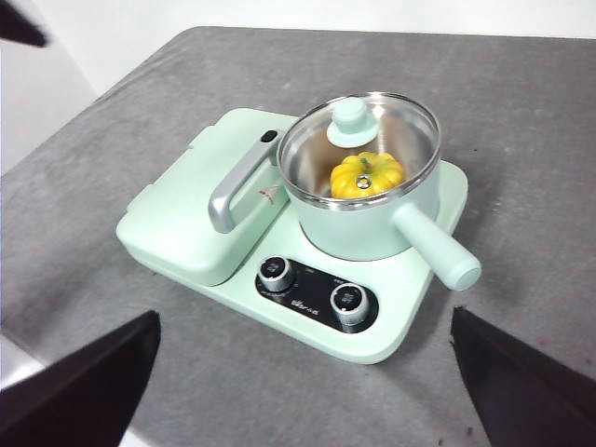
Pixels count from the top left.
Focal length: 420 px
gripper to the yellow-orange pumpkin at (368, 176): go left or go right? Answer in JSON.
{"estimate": "right"}
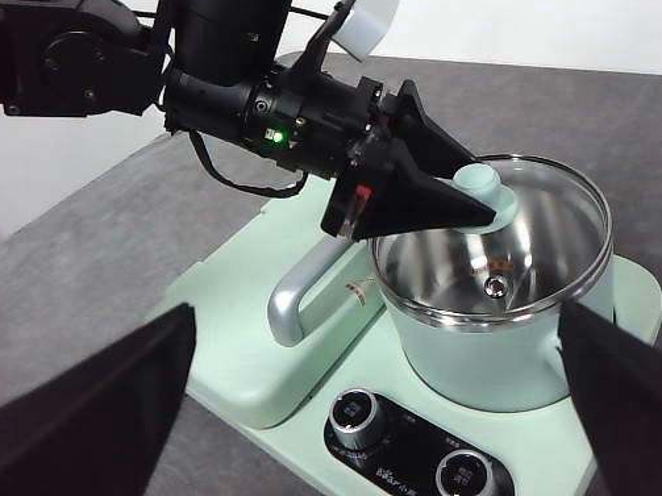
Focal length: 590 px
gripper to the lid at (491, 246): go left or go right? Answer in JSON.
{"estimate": "right"}
